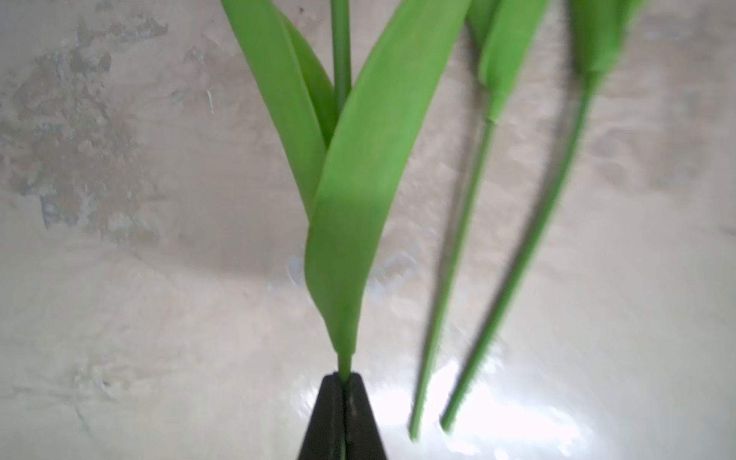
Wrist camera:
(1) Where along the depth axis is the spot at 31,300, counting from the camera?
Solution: 151 millimeters
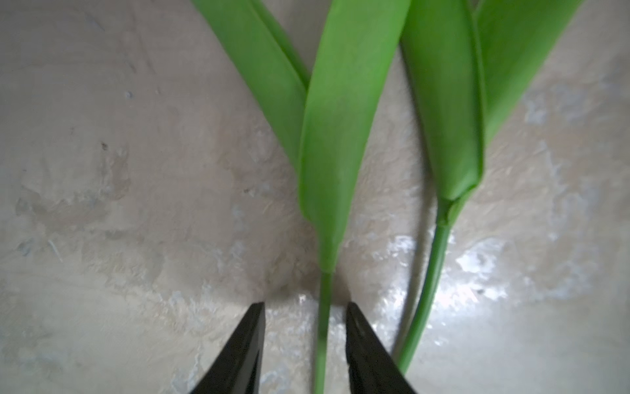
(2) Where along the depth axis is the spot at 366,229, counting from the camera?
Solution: 86 millimeters
